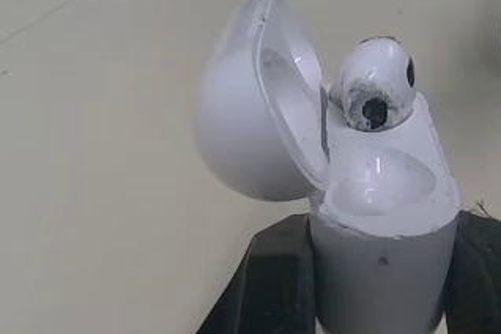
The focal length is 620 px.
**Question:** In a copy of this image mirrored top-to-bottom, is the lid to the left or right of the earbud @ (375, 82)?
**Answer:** left

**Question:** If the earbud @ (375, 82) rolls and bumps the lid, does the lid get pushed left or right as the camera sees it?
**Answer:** left

